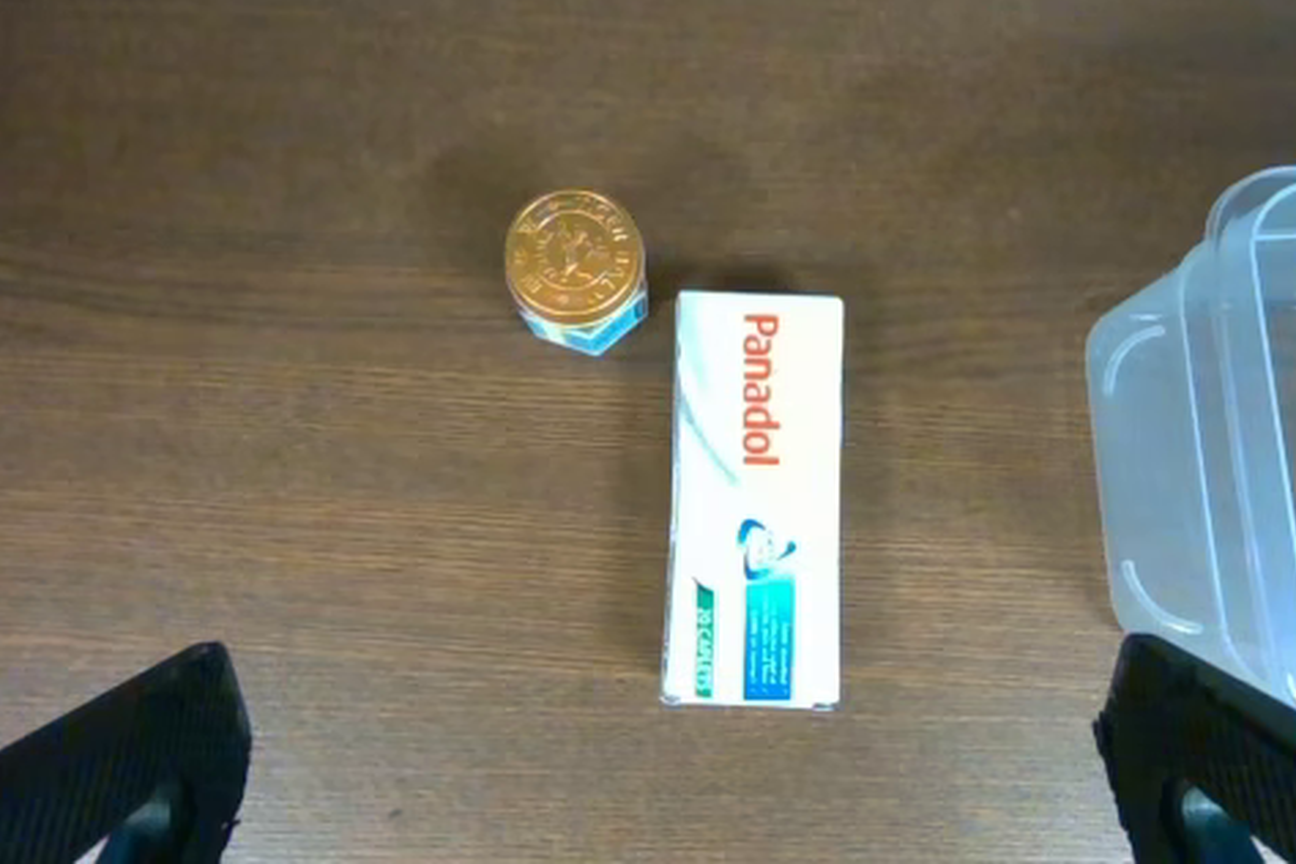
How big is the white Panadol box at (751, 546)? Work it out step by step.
Real size ~ 11.9 cm
Edges: (750, 703), (754, 296)
Size in the image = sqrt((754 - 750)**2 + (703 - 296)**2) = 407 px
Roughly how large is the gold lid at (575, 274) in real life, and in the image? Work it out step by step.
Real size ~ 3.8 cm
Edges: (575, 190), (575, 324)
Size in the image = 324 - 190 = 134 px
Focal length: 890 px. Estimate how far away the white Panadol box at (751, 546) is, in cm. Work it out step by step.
Distance = focal length * real size / size in the image = 890 * 11.9 / 407 = 26.0 cm
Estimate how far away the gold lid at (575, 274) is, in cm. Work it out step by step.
Distance = focal length * real size / size in the image = 890 * 3.8 / 134 = 25.2 cm
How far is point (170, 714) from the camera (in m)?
0.082
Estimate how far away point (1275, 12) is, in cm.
32.7
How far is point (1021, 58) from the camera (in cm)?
32.2
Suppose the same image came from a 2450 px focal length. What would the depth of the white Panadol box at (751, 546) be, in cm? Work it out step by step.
Distance = focal length * real size / size in the image = 2450 * 11.9 / 407 = 71.6 cm
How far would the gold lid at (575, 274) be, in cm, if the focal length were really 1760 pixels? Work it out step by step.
Distance = focal length * real size / size in the image = 1760 * 3.8 / 134 = 49.9 cm
